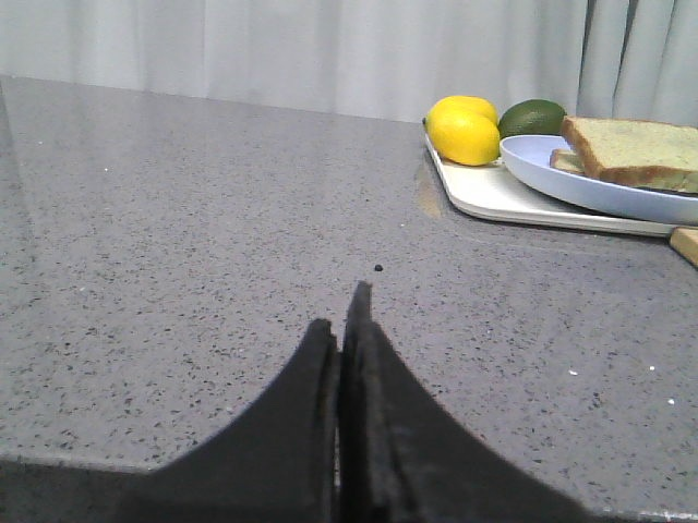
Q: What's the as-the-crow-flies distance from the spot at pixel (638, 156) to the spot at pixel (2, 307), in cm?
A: approx 46.3 cm
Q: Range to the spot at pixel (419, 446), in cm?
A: About 7.0 cm.
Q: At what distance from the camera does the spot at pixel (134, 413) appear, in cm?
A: Close to 20.7 cm.
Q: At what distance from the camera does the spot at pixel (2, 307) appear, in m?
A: 0.261 m, roughly.
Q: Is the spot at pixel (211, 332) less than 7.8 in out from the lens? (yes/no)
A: no
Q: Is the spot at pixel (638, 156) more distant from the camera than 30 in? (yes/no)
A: no
